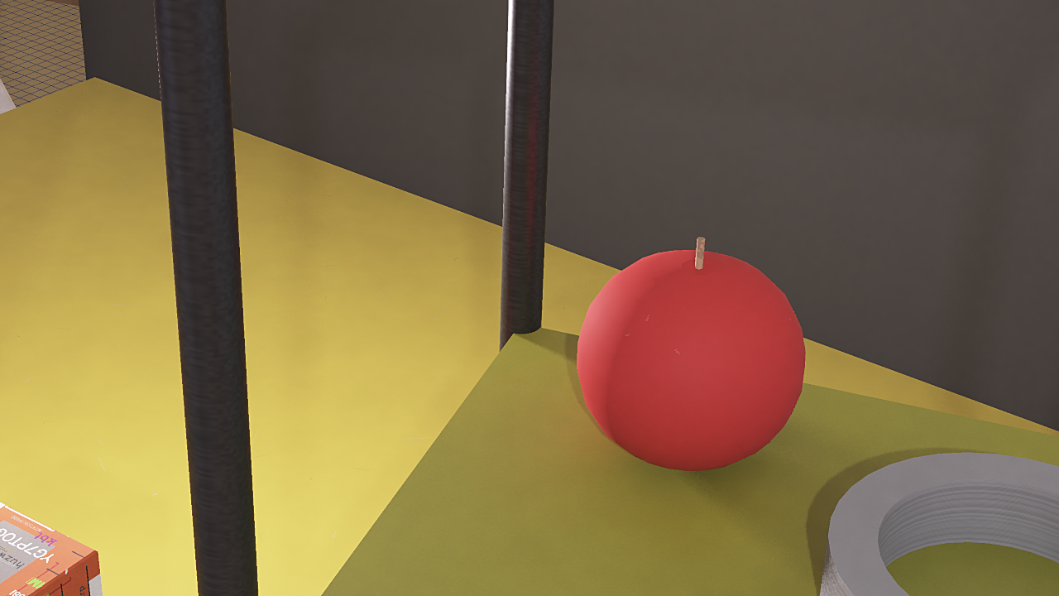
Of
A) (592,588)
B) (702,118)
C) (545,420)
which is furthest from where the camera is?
(702,118)

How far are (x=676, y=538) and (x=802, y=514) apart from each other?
0.044 meters

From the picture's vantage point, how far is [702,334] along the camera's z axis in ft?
1.819

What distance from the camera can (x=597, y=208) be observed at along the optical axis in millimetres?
1327

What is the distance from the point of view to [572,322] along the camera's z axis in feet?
4.164

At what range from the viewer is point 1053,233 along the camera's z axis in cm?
111.5

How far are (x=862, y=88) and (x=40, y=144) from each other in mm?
701

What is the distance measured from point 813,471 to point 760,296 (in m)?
0.067

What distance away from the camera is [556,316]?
127.5 cm

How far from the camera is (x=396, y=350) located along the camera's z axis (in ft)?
4.033

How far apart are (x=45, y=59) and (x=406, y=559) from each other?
3.275m

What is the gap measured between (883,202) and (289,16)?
521 millimetres

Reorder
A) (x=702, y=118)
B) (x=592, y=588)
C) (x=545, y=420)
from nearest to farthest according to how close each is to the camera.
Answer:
(x=592, y=588) < (x=545, y=420) < (x=702, y=118)

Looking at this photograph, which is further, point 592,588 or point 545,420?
point 545,420

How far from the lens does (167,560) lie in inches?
40.32

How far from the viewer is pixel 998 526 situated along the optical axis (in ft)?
1.841

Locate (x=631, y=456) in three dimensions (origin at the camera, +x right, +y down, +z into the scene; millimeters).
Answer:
(34, 52, 600)

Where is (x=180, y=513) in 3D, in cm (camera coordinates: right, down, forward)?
(-20.4, 12.6, 106.3)

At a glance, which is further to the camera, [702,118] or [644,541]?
[702,118]

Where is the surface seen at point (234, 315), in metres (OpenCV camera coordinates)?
(-0.069, 0.004, 0.424)

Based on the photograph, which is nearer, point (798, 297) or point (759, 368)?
point (759, 368)

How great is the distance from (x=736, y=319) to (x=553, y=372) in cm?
10.4

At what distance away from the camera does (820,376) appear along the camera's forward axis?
121.7cm
